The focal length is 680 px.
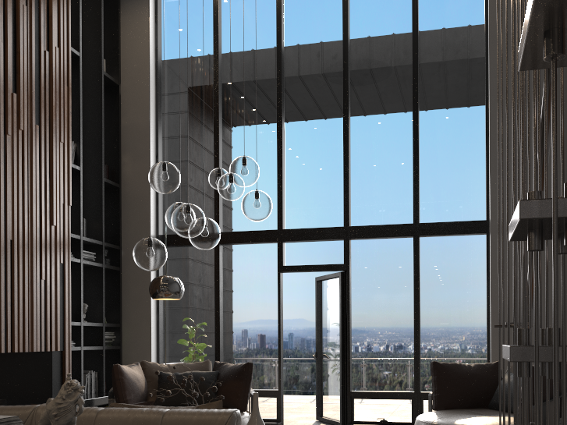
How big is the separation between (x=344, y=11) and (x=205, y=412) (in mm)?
7124

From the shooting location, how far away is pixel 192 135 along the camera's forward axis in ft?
31.0

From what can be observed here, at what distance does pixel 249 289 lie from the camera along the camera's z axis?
29.2ft

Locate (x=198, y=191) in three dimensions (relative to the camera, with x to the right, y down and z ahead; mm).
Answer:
(-1130, -264, 9303)

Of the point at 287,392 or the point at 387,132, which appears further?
the point at 287,392

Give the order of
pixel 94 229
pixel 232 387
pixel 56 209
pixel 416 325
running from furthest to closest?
pixel 94 229, pixel 416 325, pixel 56 209, pixel 232 387

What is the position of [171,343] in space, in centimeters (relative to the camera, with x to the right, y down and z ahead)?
(-150, 174, 903)

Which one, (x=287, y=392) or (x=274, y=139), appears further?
(x=287, y=392)

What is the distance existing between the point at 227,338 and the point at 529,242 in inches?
313

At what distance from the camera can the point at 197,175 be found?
934 cm

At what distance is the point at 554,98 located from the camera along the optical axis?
36.4 inches

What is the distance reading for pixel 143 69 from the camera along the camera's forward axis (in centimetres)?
950

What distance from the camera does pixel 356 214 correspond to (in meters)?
8.69

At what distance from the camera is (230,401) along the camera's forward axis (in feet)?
22.0

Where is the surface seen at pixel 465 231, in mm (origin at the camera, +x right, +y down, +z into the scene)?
(2168, 235, 8207)

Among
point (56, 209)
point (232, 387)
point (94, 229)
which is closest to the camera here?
point (232, 387)

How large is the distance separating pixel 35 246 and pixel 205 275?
8.44 feet

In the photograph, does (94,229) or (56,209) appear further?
(94,229)

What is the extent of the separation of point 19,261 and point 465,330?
5.06 meters

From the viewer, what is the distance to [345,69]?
8.95 metres

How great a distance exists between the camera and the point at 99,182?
884 cm

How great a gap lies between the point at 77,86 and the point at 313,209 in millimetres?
3177

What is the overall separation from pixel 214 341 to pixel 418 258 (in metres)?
2.86
